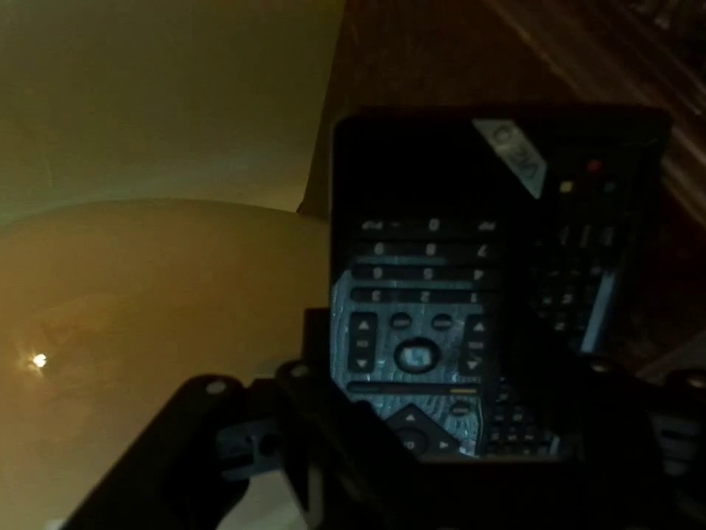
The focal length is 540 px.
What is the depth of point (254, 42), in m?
0.508
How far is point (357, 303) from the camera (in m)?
0.146
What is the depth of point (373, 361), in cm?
15.4
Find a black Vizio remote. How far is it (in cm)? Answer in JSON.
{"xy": [493, 199], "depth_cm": 13.7}
